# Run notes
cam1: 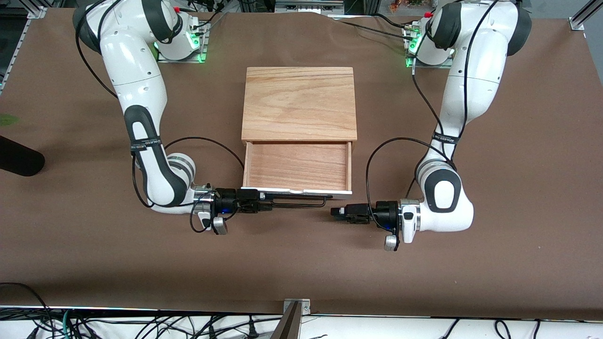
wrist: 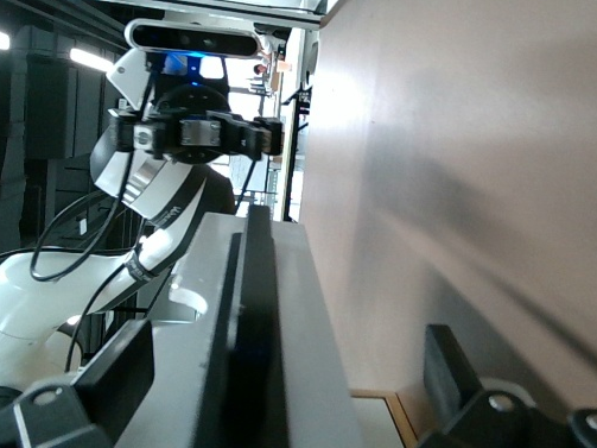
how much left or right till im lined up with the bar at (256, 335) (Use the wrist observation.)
0.011 m to the left.

